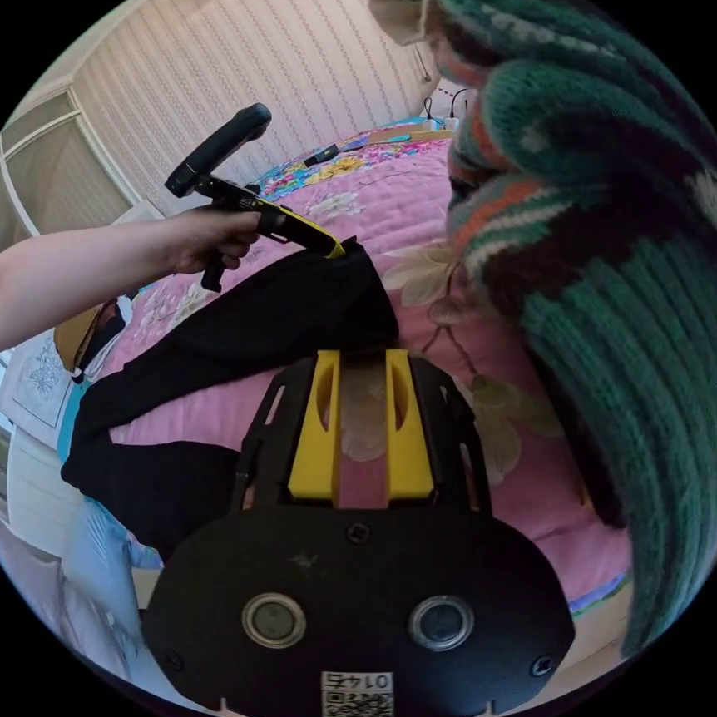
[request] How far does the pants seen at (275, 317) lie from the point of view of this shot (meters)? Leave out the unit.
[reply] 0.252
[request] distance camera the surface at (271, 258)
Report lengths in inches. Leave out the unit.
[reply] 14.5
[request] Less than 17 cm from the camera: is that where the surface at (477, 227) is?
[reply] yes
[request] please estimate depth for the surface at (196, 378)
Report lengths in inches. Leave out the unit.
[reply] 10.1
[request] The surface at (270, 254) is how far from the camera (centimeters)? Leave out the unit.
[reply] 38.0
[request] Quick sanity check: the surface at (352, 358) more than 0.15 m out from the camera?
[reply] yes
